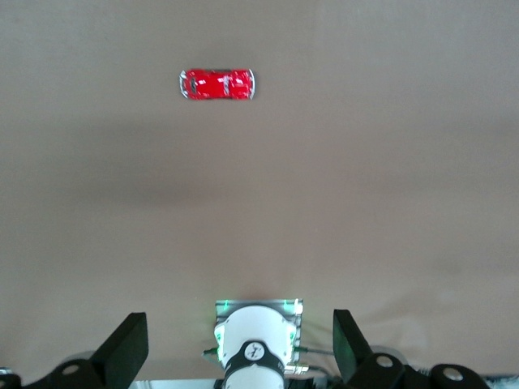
will need to grip the red beetle toy, how wide is it
[metres]
Answer: 0.041 m
length the red beetle toy please
[metres]
Answer: 0.119 m
